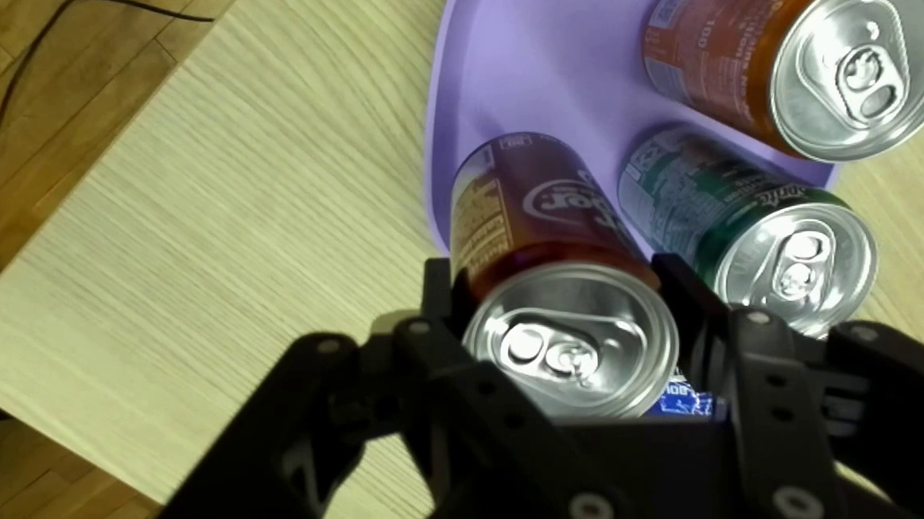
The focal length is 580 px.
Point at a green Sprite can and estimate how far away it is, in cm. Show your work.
Position in the image: (686, 186)
Endpoints: (621, 175), (870, 287)
Size in the image = sqrt((870 - 621)^2 + (287 - 175)^2) = 273 px
Real size ≈ 10.5 cm
Depth = focal length * real size / size in the image = 580 * 10.5 / 273 = 22.3 cm
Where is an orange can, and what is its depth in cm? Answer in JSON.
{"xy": [714, 49], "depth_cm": 19.3}
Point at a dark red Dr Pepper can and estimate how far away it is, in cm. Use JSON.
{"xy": [545, 209], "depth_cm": 15.8}
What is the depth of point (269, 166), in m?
0.28
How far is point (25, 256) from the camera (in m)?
0.30
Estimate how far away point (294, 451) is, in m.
0.09
